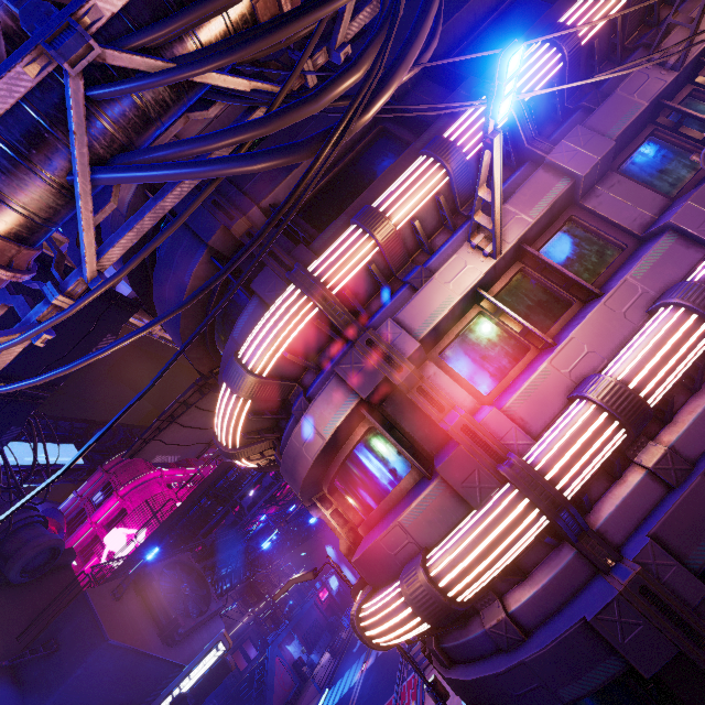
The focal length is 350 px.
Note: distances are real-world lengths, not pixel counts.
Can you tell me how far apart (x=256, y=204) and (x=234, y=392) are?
13.7 feet

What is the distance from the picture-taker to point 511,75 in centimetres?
359

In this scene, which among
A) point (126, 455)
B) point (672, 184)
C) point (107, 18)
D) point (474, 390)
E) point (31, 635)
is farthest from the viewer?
point (31, 635)

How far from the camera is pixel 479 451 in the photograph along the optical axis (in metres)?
5.02

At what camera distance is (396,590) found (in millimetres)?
5363

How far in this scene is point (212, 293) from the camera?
27.0 feet

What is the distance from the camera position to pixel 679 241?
5.64 m

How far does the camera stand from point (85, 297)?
422cm

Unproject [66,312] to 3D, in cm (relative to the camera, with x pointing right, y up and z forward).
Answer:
(-343, 48, 423)

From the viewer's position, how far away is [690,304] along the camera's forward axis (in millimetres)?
4781

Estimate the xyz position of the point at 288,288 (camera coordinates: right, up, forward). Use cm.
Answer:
(-117, 117, 640)

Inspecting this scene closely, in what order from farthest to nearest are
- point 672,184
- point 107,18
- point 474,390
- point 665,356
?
point 672,184 > point 474,390 > point 665,356 > point 107,18

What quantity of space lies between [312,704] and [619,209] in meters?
35.4

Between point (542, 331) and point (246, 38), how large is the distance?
240 inches

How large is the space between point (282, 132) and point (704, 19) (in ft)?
27.9

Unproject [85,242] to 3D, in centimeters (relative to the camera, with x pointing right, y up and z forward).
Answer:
(-351, 144, 464)

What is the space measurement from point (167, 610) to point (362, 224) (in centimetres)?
2346

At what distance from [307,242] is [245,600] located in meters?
54.1

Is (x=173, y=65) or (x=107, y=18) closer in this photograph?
(x=107, y=18)

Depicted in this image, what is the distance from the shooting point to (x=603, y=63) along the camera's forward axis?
7.37 meters

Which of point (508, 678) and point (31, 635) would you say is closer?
point (508, 678)

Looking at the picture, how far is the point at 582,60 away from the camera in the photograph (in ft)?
22.8

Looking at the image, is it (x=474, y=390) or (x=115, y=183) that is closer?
(x=115, y=183)
